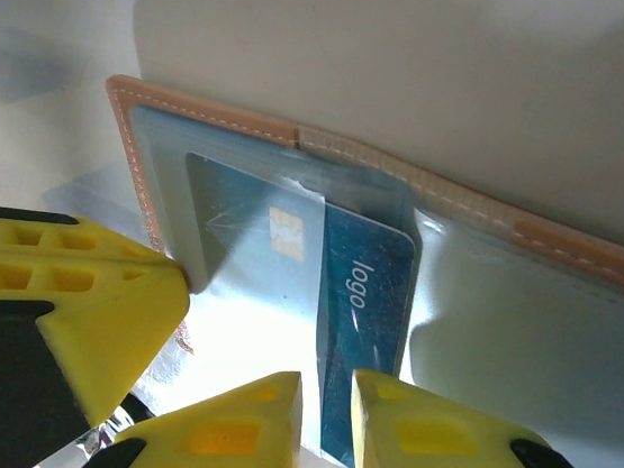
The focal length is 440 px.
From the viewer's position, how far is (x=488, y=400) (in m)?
0.09

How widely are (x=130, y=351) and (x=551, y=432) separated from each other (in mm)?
96

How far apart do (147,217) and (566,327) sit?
11.2 cm

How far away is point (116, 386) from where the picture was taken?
10.9 cm

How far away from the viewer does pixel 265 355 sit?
131 millimetres

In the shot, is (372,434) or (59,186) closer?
(372,434)

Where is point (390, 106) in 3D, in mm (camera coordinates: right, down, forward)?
(13, -21, 73)

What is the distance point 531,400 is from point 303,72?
75 millimetres

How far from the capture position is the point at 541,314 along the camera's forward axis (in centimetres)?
7.2

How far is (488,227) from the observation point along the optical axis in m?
0.07

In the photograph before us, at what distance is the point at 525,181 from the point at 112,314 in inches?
3.65

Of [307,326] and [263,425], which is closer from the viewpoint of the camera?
[263,425]

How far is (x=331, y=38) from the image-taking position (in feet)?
0.24

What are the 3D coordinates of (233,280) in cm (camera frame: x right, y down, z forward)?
(-2.1, 1.2, 11.9)

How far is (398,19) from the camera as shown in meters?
0.07

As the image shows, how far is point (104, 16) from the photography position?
0.361ft

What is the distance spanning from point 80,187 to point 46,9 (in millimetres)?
70

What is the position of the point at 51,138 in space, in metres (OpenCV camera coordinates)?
(-0.100, -0.037, 0.170)

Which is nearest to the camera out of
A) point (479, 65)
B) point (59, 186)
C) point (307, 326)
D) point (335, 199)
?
point (479, 65)

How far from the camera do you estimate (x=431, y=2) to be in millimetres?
61

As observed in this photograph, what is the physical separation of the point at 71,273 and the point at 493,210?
9.9 centimetres

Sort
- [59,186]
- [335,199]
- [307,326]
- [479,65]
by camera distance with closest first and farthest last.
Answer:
[479,65]
[335,199]
[307,326]
[59,186]
